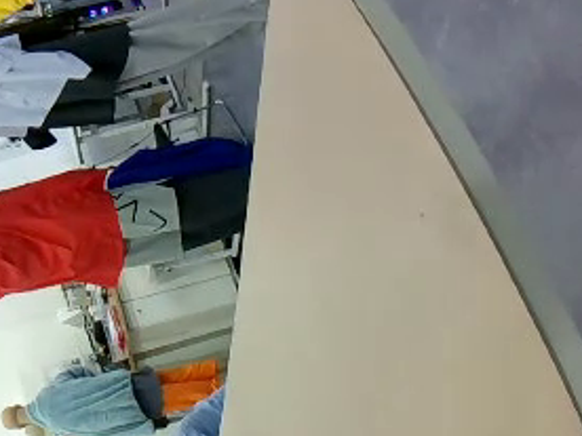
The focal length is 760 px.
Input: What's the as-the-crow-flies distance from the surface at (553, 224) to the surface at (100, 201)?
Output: 1.60 m
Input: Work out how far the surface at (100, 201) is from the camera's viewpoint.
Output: 2.59 m
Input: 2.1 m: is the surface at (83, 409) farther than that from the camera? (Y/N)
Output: Y
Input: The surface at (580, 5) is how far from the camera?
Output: 1.28 m
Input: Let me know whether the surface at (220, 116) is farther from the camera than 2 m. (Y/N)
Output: Y
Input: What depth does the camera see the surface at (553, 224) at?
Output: 1.52 m
